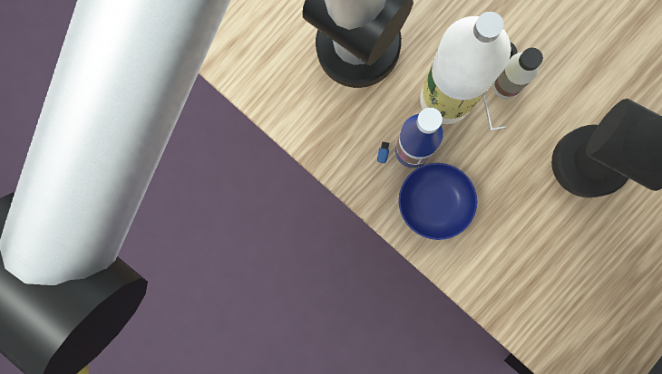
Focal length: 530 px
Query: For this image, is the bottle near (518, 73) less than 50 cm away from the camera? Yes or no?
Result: No.
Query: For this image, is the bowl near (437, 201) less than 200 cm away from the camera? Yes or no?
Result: Yes.
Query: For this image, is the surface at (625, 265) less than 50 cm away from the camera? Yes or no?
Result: No.
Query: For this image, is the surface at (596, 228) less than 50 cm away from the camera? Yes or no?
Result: No.
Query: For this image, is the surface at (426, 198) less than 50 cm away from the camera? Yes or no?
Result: No.
